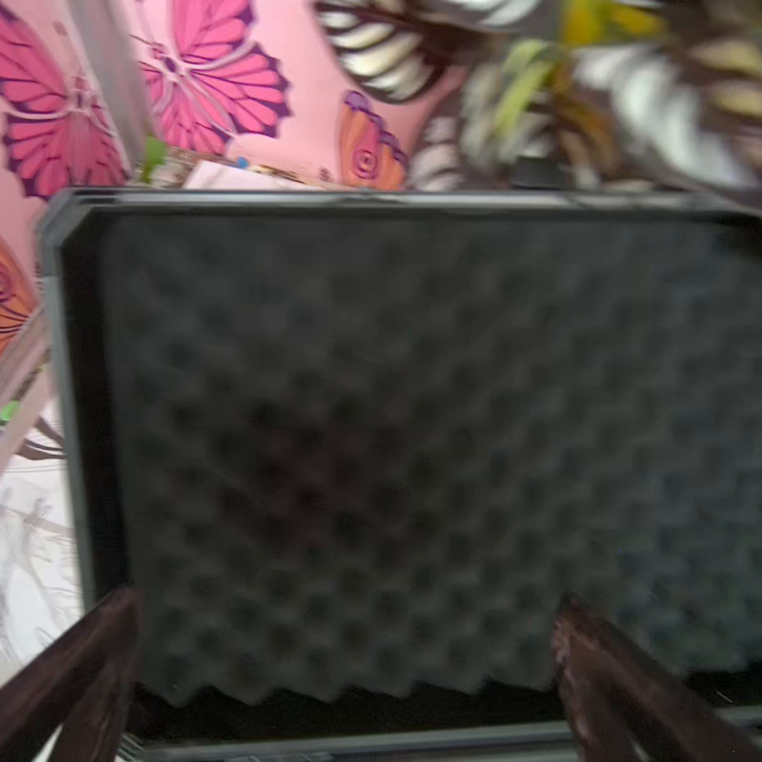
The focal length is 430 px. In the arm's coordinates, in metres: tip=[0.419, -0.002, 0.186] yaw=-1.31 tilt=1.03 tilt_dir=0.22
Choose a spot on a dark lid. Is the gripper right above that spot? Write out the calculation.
Dark lid: pixel (482, 429)
Spot straight below the gripper: (333, 637)
Offset right in the picture: about 0.060 m
Offset up in the picture: about 0.068 m
Picture right, in the arm's axes = (cos(yaw), sin(yaw)) = (cos(-1.31), sin(-1.31)) = (0.258, -0.966)
Picture up, in the arm's axes = (-sin(yaw), cos(yaw)) = (0.966, 0.258)
Move = offset right * picture right + offset up * picture up = 0.060 * (0.258, -0.966) + 0.068 * (0.966, 0.258) = (0.081, -0.040) m
Goal = tip + move = (0.419, -0.002) + (0.081, -0.040) = (0.500, -0.042) m
Distance to move = sqrt(0.081^2 + (-0.040)^2) = 0.090 m
Lined up (within 0.02 m)? 0.090 >= 0.02, so no
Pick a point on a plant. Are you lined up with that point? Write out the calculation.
Plant: pixel (682, 98)
Spot straight below the gripper: (333, 637)
Offset right in the picture: about 0.101 m
Offset up in the picture: about 0.128 m
Picture right, in the arm's axes = (cos(yaw), sin(yaw)) = (cos(-1.31), sin(-1.31)) = (0.258, -0.966)
Picture up, in the arm's axes = (-sin(yaw), cos(yaw)) = (0.966, 0.258)
Move = offset right * picture right + offset up * picture up = 0.101 * (0.258, -0.966) + 0.128 * (0.966, 0.258) = (0.150, -0.065) m
Goal = tip + move = (0.419, -0.002) + (0.150, -0.065) = (0.569, -0.067) m
Distance to move = sqrt(0.150^2 + (-0.065)^2) = 0.163 m
Lined up (within 0.02 m)? 0.163 >= 0.02, so no
